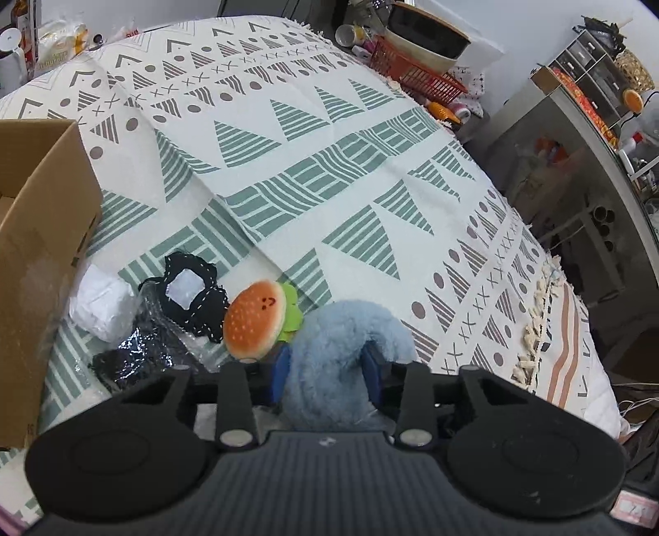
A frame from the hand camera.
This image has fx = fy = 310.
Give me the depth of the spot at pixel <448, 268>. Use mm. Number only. 307
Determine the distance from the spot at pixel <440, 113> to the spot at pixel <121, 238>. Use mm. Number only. 548
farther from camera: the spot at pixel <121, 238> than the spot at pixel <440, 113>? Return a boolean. false
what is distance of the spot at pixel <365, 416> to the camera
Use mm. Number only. 135
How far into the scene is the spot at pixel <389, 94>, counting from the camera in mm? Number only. 427
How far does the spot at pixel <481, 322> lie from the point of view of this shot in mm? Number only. 304
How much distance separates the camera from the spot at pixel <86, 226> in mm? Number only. 167
